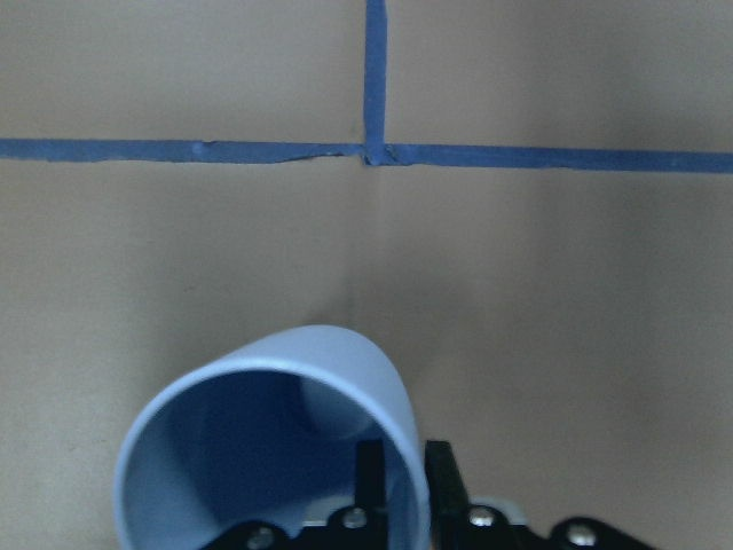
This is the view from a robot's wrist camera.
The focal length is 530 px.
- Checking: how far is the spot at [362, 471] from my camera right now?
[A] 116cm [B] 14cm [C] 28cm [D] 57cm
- [B] 14cm
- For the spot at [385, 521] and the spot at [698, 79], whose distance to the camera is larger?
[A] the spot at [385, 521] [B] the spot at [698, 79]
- [B] the spot at [698, 79]
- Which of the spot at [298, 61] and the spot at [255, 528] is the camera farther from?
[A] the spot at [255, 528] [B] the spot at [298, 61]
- [B] the spot at [298, 61]
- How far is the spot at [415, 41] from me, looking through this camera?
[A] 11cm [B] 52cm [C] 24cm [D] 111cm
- [C] 24cm
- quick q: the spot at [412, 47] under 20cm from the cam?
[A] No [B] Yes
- [A] No
